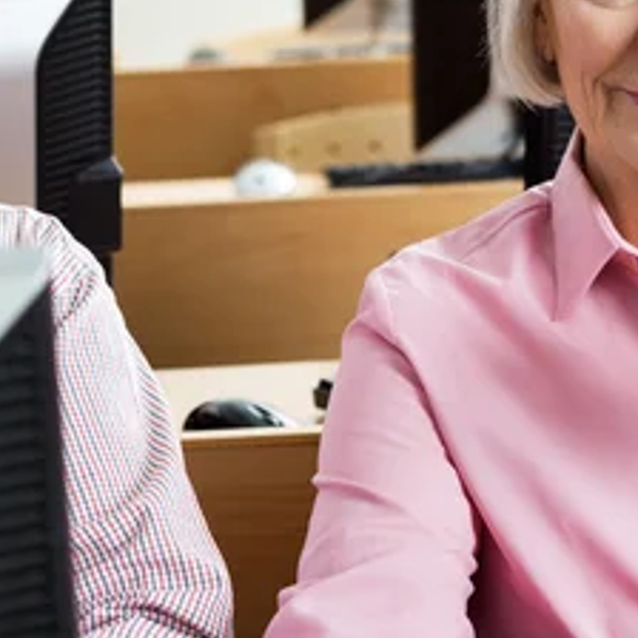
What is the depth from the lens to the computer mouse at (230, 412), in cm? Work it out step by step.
Edges: (182, 423), (287, 418)
Physical size across the line of sight ≈ 9.1 cm
Apparent size = √((287 - 182)² + (423 - 418)²) = 105 px
Focal length ≈ 2300 px
Distance = focal length · physical size / apparent size = 2300 · 9.1 / 105 = 199.3 cm
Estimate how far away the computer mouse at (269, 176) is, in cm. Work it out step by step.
Edges: (233, 178), (298, 178)
Physical size across the line of sight ≈ 8.8 cm
Apparent size = 298 - 233 = 65 px
Distance = focal length · physical size / apparent size = 2300 · 8.8 / 65 = 311.4 cm
